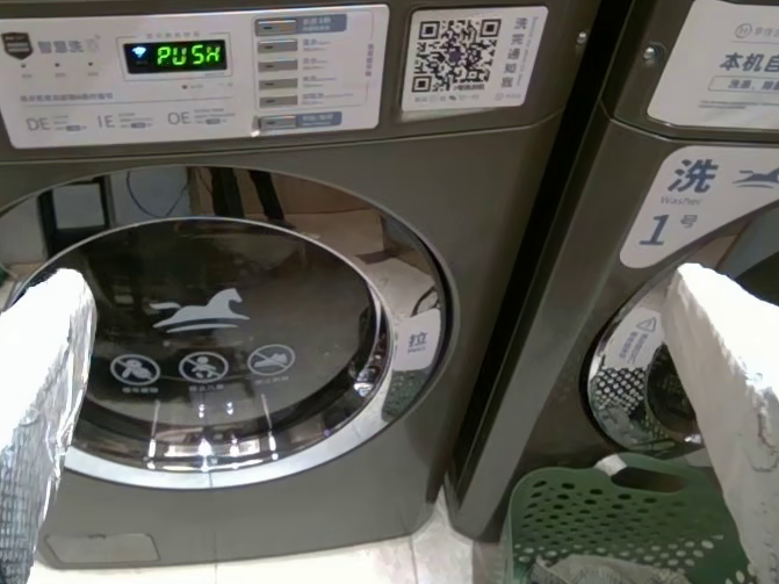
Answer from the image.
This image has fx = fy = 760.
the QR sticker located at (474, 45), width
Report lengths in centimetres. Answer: 9.9 centimetres
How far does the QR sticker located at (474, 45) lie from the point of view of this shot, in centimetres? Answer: 56.5 centimetres
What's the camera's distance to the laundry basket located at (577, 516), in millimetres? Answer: 1123 millimetres
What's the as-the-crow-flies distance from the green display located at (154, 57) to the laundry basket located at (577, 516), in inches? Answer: 35.8 inches
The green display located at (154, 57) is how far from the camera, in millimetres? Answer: 534 millimetres
